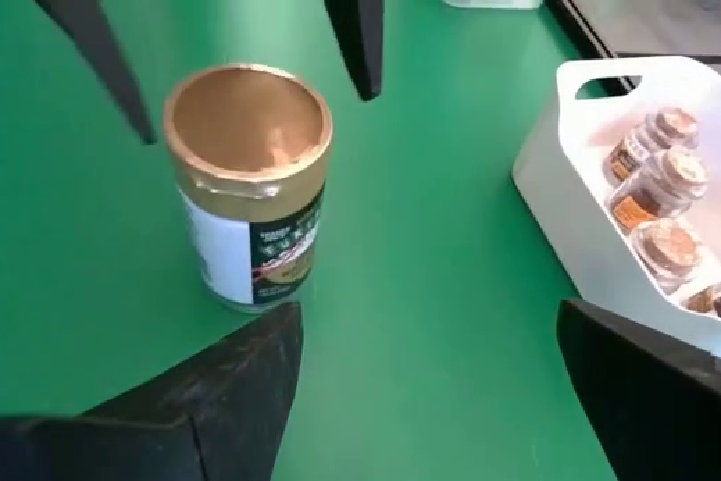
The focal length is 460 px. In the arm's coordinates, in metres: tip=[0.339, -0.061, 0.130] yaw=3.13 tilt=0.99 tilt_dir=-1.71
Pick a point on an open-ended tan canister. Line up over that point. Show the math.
Open-ended tan canister: pixel (247, 118)
Going straight down, the gripper lands at: (351, 449)
Gap right in the picture ≈ -0.056 m
Gap up in the picture ≈ 0.081 m
Picture right, in the arm's axes = (cos(yaw), sin(yaw)) = (cos(3.13), sin(3.13)) = (-1.000, 0.012)
Picture up, in the arm's axes = (-sin(yaw), cos(yaw)) = (-0.012, -1.000)
Move = gap right * picture right + gap up * picture up = -0.056 * (-1.000, 0.012) + 0.081 * (-0.012, -1.000) = (0.055, -0.082) m
Goal = tip + move = (0.339, -0.061) + (0.055, -0.082) = (0.394, -0.143) m
Length of the move = sqrt(0.055^2 + (-0.082)^2) = 0.099 m
Lined up to begin with (within 0.02 m)? 0.099 >= 0.02, so no
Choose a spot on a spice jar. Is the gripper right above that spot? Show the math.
Spice jar: pixel (655, 195)
Going straight down, the gripper lands at: (351, 449)
Gap right in the picture ≈ 0.185 m
Gap up in the picture ≈ 0.151 m
Picture right, in the arm's axes = (cos(yaw), sin(yaw)) = (cos(3.13), sin(3.13)) = (-1.000, 0.012)
Picture up, in the arm's axes = (-sin(yaw), cos(yaw)) = (-0.012, -1.000)
Move = gap right * picture right + gap up * picture up = 0.185 * (-1.000, 0.012) + 0.151 * (-0.012, -1.000) = (-0.187, -0.149) m
Goal = tip + move = (0.339, -0.061) + (-0.187, -0.149) = (0.152, -0.210) m
Length of the move = sqrt((-0.187)^2 + (-0.149)^2) = 0.239 m
Lined up (within 0.02 m)? 0.239 >= 0.02, so no
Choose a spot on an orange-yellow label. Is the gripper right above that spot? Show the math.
Orange-yellow label: pixel (630, 214)
Going straight down, the gripper lands at: (351, 449)
Gap right in the picture ≈ 0.180 m
Gap up in the picture ≈ 0.151 m
Picture right, in the arm's axes = (cos(yaw), sin(yaw)) = (cos(3.13), sin(3.13)) = (-1.000, 0.012)
Picture up, in the arm's axes = (-sin(yaw), cos(yaw)) = (-0.012, -1.000)
Move = gap right * picture right + gap up * picture up = 0.180 * (-1.000, 0.012) + 0.151 * (-0.012, -1.000) = (-0.182, -0.149) m
Goal = tip + move = (0.339, -0.061) + (-0.182, -0.149) = (0.157, -0.210) m
Length of the move = sqrt((-0.182)^2 + (-0.149)^2) = 0.235 m
Lined up (within 0.02 m)? 0.235 >= 0.02, so no
